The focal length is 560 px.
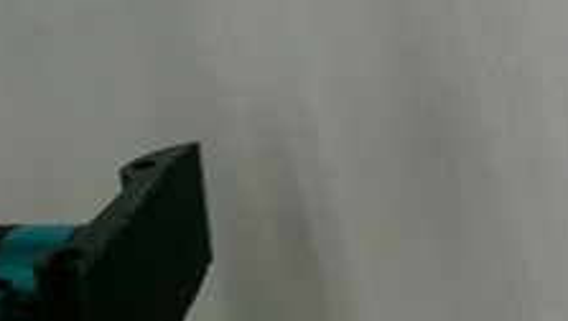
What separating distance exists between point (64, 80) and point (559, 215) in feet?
0.46

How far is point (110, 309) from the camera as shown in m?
0.07

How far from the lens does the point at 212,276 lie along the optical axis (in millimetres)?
150

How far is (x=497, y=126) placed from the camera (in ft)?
0.49

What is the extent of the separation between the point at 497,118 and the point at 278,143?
62mm

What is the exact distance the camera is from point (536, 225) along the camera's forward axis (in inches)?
5.92

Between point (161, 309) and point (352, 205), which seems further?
point (352, 205)

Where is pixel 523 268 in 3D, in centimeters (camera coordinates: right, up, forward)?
(6.8, -3.1, 15.0)

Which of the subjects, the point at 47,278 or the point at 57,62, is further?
the point at 57,62

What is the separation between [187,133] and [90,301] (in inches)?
3.43

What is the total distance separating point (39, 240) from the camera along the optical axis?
8.1cm

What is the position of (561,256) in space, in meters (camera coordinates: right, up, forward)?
(0.080, -0.028, 0.150)

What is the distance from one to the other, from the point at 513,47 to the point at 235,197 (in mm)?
89

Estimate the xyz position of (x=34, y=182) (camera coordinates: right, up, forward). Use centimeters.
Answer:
(-6.2, -0.5, 15.0)

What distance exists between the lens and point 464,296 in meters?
0.15

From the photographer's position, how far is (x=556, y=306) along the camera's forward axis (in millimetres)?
150

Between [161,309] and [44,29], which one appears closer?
[161,309]

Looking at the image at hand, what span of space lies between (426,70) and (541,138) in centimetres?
3.9

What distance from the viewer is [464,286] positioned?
0.492ft

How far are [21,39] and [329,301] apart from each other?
0.10 m

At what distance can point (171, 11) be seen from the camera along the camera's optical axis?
15.0cm
